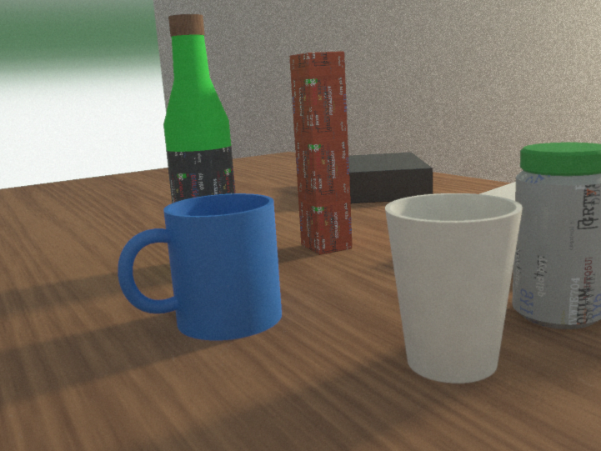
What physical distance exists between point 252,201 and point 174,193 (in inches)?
4.64

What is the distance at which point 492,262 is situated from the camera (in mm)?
305

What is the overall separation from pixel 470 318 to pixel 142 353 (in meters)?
0.214

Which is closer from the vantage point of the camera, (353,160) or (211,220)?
(211,220)

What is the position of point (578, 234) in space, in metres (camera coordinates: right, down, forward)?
(0.174, 0.006, 0.364)

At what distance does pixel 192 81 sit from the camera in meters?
0.516

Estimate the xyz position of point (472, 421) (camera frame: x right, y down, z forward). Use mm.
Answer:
(86, 98, 292)

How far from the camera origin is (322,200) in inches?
22.53

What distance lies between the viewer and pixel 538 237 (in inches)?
14.77

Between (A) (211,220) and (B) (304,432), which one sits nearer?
(B) (304,432)

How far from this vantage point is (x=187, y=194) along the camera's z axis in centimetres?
52.8

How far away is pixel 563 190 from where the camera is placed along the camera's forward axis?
1.180 ft

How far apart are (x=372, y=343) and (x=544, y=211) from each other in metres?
0.139

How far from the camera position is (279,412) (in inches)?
12.25

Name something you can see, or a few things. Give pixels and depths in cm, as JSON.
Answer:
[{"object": "box", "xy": [388, 177], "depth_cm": 80.1}, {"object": "mug", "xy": [214, 266], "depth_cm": 39.0}, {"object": "jar", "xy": [563, 233], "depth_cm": 36.6}, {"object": "cup", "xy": [453, 280], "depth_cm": 30.6}]

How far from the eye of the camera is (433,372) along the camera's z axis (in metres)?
0.331

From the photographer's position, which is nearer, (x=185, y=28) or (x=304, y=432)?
(x=304, y=432)
